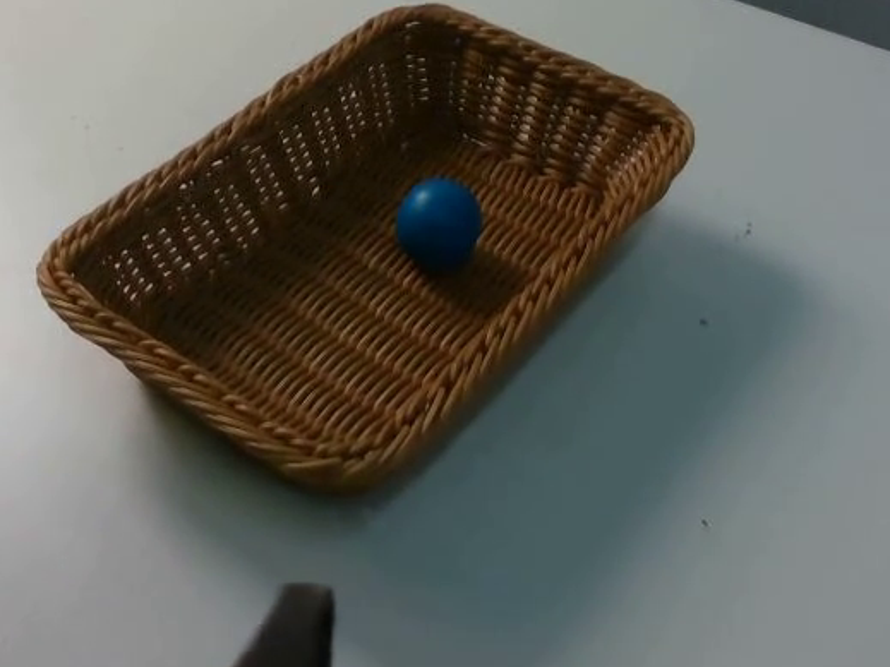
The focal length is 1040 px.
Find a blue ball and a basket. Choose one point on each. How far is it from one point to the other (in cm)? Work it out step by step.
Blue ball: pixel (441, 211), depth: about 51.6 cm
Basket: pixel (242, 276), depth: about 54.2 cm
Difference in the image plane: about 10.6 cm
Depth difference = 54.2 - 51.6 = 2.6 cm
Straight-line distance = sqrt(difference in the image plane^2 + depth difference^2) = sqrt(10.6^2 + 2.6^2) = 10.9 cm
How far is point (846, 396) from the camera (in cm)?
50.3
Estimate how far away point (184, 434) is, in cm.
48.5
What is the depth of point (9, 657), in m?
0.413
